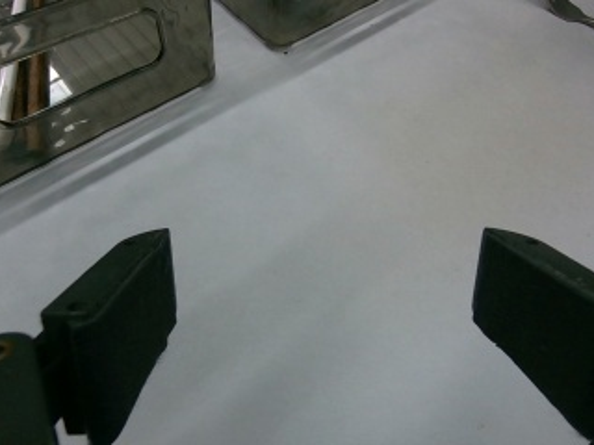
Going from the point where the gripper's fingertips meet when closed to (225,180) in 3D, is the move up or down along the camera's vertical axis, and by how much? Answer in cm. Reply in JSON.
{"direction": "up", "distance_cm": 3.0}

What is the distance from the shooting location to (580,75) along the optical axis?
28.6cm

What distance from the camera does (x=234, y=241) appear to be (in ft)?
0.66

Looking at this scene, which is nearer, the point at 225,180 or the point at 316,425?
the point at 316,425

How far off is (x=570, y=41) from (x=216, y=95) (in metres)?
0.27

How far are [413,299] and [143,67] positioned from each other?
17.7 cm

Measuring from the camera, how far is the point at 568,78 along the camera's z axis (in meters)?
0.28

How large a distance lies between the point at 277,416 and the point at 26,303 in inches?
4.75

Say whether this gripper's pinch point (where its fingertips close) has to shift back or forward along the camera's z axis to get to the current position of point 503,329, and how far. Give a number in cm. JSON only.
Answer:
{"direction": "back", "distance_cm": 2.5}

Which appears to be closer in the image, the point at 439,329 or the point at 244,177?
the point at 439,329

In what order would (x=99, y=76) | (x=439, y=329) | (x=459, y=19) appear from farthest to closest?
(x=459, y=19) → (x=99, y=76) → (x=439, y=329)

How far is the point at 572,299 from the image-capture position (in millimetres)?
70

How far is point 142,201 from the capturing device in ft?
0.67

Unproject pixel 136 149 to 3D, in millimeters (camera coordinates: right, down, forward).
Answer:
(-88, -40, 219)

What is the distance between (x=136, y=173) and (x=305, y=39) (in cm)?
14.6

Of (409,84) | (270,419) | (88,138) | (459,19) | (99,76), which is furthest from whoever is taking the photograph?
(459,19)

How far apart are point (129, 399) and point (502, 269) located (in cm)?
8.0

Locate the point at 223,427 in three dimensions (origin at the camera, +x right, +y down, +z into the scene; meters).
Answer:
(-0.030, 0.083, 0.163)

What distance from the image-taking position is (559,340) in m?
0.07

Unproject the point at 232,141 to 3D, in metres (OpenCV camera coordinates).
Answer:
(-0.036, -0.046, 0.228)

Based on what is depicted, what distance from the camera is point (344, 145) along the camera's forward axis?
0.23 meters

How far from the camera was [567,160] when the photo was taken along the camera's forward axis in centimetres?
24.8

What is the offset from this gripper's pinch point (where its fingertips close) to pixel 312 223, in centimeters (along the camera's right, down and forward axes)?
(0.0, -0.7, 9.6)

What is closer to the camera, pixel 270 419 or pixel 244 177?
pixel 270 419

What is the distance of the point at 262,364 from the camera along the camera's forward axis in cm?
17.5

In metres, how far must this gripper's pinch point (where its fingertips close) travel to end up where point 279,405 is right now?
0.09
